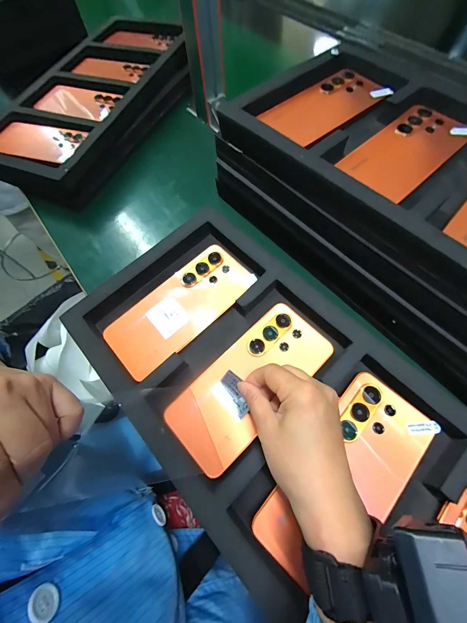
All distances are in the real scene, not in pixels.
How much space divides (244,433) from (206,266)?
7.26 inches

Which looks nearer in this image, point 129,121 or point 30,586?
point 30,586

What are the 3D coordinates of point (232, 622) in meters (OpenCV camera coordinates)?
(-0.001, 0.351, 0.287)

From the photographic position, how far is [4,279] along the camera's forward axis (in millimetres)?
1245

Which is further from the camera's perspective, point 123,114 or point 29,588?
point 123,114

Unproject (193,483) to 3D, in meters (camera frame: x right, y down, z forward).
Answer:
(-0.032, 0.138, 0.205)

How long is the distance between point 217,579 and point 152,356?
29.6 centimetres

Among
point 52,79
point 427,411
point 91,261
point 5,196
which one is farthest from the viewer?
point 5,196

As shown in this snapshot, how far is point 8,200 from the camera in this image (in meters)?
0.793

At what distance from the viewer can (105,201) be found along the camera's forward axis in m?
0.425

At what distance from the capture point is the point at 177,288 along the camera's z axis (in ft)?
0.960

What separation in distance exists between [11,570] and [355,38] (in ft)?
3.330

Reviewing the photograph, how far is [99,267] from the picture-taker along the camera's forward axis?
38.3cm

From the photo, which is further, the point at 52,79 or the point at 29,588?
the point at 52,79

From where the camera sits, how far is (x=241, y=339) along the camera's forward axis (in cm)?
26.7

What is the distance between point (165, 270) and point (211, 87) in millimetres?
361

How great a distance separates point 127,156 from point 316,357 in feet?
1.524

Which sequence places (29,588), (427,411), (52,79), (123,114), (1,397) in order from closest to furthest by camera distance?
(1,397) → (29,588) → (427,411) → (123,114) → (52,79)

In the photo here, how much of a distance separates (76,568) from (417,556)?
229 millimetres

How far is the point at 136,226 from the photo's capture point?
15.88 inches

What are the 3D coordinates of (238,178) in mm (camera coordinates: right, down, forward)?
(7, -178, 341)

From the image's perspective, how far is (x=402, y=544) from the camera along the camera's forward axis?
125mm

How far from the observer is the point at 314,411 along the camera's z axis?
6.90 inches
